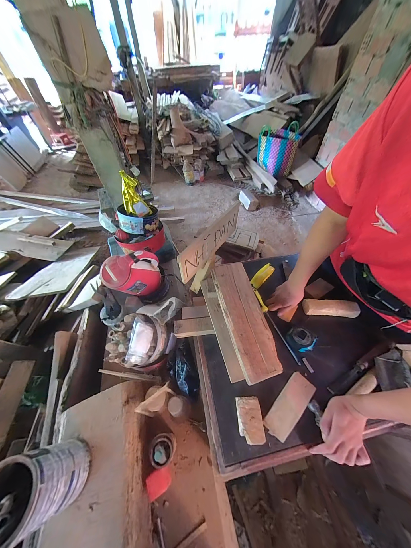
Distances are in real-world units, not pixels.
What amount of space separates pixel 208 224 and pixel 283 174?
108.2 centimetres

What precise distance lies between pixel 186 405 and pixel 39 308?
4.443 ft

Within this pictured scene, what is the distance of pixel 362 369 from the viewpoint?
51.3 cm

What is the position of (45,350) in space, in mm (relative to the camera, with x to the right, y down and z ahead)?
(-1096, 523, 1197)

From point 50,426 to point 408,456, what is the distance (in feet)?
4.13

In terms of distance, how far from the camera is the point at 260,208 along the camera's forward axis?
227.6 cm

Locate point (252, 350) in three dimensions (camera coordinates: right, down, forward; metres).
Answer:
(0.125, 0.206, 0.468)

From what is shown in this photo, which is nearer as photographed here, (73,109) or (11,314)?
(73,109)

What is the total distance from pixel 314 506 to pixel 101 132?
1.98 m

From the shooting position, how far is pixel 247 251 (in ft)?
3.77

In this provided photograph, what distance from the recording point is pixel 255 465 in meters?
0.42

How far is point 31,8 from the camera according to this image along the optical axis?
20.44 inches

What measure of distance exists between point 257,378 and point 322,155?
7.903 feet

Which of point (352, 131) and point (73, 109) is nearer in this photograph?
point (73, 109)

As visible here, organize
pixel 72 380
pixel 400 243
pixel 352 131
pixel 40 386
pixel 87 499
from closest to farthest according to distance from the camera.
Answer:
pixel 400 243 → pixel 87 499 → pixel 72 380 → pixel 40 386 → pixel 352 131

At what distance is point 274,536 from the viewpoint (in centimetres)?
77.0

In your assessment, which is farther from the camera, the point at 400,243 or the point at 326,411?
the point at 326,411

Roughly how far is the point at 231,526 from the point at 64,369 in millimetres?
737

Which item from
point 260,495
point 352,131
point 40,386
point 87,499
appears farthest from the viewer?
point 352,131

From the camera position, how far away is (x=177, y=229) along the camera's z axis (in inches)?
80.54

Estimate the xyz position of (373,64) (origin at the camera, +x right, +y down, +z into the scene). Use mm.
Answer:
(1221, -1526, 1271)

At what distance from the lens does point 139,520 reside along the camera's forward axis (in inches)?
16.32

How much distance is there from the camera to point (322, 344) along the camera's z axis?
0.61m
